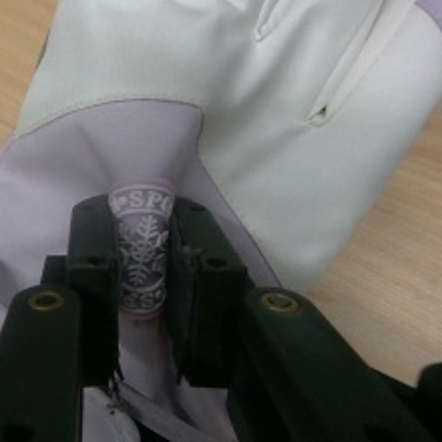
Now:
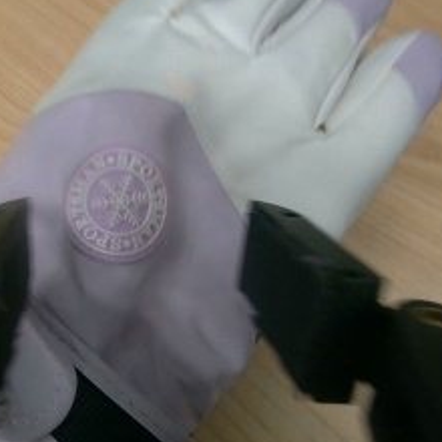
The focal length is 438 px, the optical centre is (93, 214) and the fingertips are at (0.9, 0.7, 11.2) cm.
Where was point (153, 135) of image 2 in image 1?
[170, 154]
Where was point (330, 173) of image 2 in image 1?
[327, 166]
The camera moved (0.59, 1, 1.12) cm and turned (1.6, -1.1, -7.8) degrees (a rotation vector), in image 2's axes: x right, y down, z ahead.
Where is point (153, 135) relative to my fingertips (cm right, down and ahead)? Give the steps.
In image 1: (170, 154)
Lens distortion: small
Corrected for the turn = (170, 154) rotated by (-1.6, 1.1, 7.8) degrees = (185, 178)
Disparity in y = 178 − 135 = 43 px
Pixels from centre = 178 − 214 = -36 px
Depth = (focal length × move down − pixels from centre × move ahead) ÷ disparity = (438 × 1 − (-36) × 1.12) ÷ 43 = (438 − (-40.32)) ÷ 43 = 478.32 ÷ 43 = 11.1 cm
Right of the camera = (x − centre x) × depth ÷ focal length = (153 − 93) × 11.1 ÷ 438 = 1.5 cm
Down from the camera = (y − centre y) × depth ÷ focal length = (135 − 214) × 11.1 ÷ 438 = -2.0 cm
From the fingertips = (right, down, depth) − fingertips = (1.5, -2.0, 11.1) − (0.9, 0.7, 11.2) = (0.6, -2.7, -0.1) cm
Is that point where the fingertips would close? no
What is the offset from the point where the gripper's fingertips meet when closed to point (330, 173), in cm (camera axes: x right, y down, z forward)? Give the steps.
In image 1: (327, 166)
Lens distortion: small
Corrected for the turn = (327, 166) rotated by (-1.6, 1.1, 7.8) degrees = (341, 211)
Disparity in y = 211 − 173 = 38 px
Pixels from centre = 211 − 214 = -3 px
Depth = (focal length × move down − pixels from centre × move ahead) ÷ disparity = (438 × 1 − (-3) × 1.12) ÷ 38 = (438 − (-3.36)) ÷ 38 = 441.36 ÷ 38 = 11.6 cm
Right of the camera = (x − centre x) × depth ÷ focal length = (330 − 93) × 11.6 ÷ 438 = 6.3 cm
Down from the camera = (y − centre y) × depth ÷ focal length = (173 − 214) × 11.6 ÷ 438 = -1.1 cm
From the fingertips = (right, down, depth) − fingertips = (6.3, -1.1, 11.6) − (0.9, 0.7, 11.2) = (5.4, -1.8, 0.4) cm
Is that point where the fingertips would close? no
